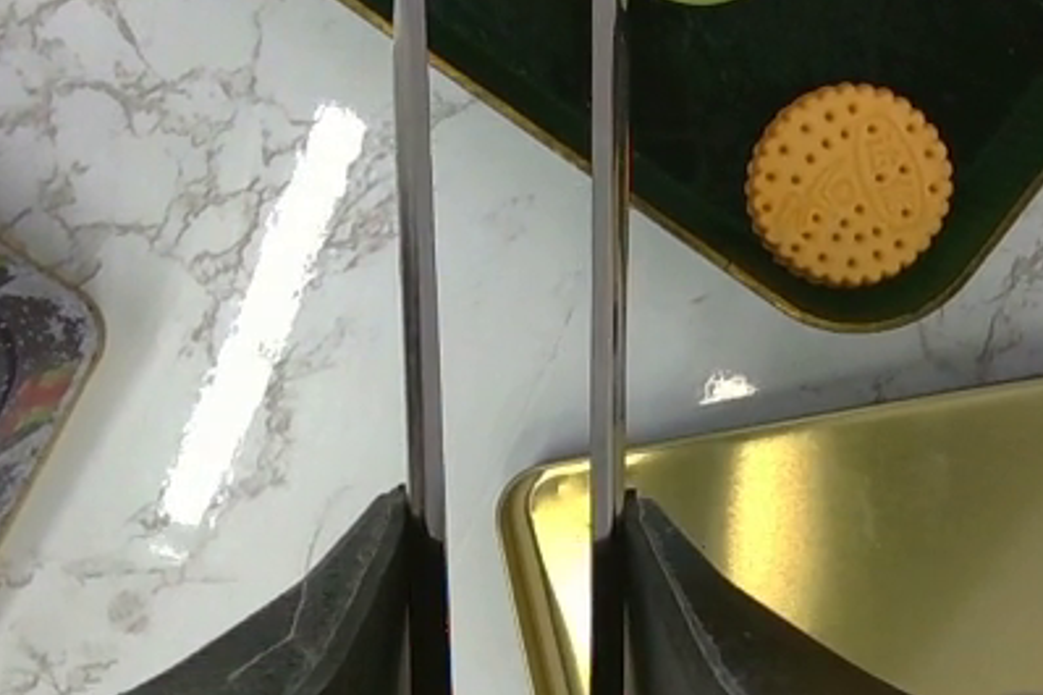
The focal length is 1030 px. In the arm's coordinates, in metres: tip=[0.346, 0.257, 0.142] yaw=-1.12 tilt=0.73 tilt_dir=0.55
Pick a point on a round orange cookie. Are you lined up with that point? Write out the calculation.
Round orange cookie: at (853, 171)
Where the gripper would land if lowered straight down: (567, 393)
Offset right in the picture ≈ 0.069 m
Offset up in the picture ≈ 0.056 m
Picture right, in the arm's axes = (cos(yaw), sin(yaw)) = (cos(-1.12), sin(-1.12)) = (0.436, -0.900)
Picture up, in the arm's axes = (-sin(yaw), cos(yaw)) = (0.900, 0.436)
Move = offset right × picture right + offset up × picture up = 0.069 × (0.436, -0.900) + 0.056 × (0.900, 0.436) = (0.080, -0.038) m
New position = tip + move = (0.346, 0.257) + (0.080, -0.038) = (0.426, 0.219) m
Length of the move = √(0.080² + (-0.038)²) = 0.089 m
Lined up (within 0.02 m)? 0.089 ≥ 0.02, so no
